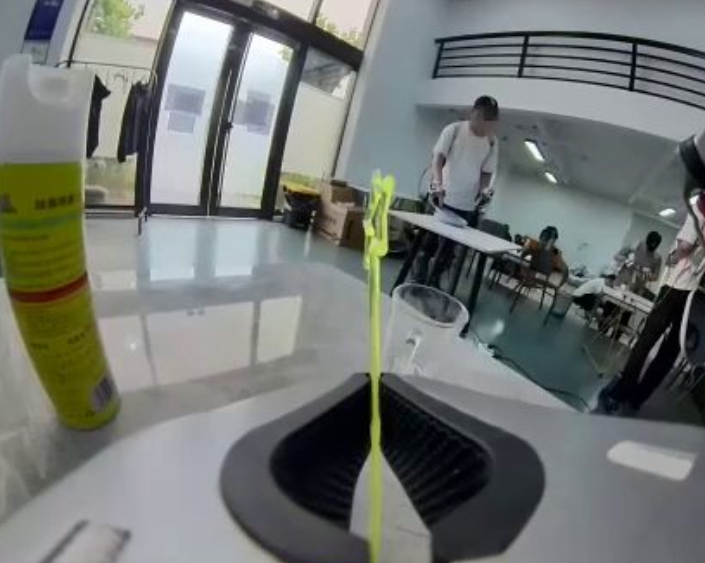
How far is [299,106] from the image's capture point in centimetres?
288.1

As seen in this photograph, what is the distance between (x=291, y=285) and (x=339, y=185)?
10.103 feet

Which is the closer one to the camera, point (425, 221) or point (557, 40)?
point (425, 221)

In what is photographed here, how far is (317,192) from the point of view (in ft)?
10.792

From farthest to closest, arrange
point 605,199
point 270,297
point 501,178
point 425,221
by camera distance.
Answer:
point 501,178, point 605,199, point 425,221, point 270,297

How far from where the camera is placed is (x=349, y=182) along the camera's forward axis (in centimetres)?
354.3

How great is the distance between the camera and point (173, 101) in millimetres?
2052

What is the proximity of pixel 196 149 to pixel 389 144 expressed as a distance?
106.01 inches

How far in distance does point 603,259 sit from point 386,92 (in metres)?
6.414

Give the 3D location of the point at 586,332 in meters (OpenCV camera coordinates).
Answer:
(2.503, 0.634, 2.226)

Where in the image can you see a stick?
[375,341]

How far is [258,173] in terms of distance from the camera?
9.947 ft

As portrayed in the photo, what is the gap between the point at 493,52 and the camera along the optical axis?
2.609 metres

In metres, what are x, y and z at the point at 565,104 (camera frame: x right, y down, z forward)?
(2.509, -2.019, 2.063)

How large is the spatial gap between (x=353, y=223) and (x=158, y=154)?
7.709 ft

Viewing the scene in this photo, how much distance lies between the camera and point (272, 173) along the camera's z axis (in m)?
3.099

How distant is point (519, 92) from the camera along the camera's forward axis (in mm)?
2423

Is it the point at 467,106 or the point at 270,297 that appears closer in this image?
the point at 270,297
